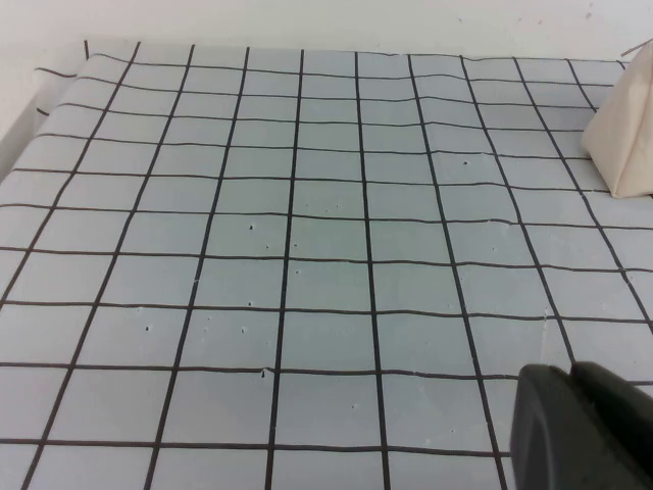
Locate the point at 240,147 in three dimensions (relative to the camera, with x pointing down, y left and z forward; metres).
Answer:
(-0.075, 0.059, 0.439)

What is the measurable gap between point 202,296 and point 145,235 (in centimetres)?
6.3

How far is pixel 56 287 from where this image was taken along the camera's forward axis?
0.330 metres

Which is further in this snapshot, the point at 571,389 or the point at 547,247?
the point at 547,247

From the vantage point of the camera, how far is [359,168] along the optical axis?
1.395 feet

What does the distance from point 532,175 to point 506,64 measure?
0.174 metres

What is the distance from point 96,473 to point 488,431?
167 mm

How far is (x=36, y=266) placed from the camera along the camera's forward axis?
341 mm

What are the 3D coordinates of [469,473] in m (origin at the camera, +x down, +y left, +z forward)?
(0.092, -0.061, 0.259)

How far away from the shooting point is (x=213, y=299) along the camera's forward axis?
32.7 cm

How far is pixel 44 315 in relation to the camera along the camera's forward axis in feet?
1.032

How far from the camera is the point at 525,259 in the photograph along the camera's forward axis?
1.181ft

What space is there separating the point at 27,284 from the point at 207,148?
15.9 centimetres

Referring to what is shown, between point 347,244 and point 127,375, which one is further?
point 347,244

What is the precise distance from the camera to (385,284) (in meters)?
0.340

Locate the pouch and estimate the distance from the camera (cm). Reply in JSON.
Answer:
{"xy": [626, 133], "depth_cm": 38.9}

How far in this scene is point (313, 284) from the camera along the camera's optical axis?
1.110ft

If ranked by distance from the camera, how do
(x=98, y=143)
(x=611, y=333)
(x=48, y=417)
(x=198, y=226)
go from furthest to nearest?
1. (x=98, y=143)
2. (x=198, y=226)
3. (x=611, y=333)
4. (x=48, y=417)
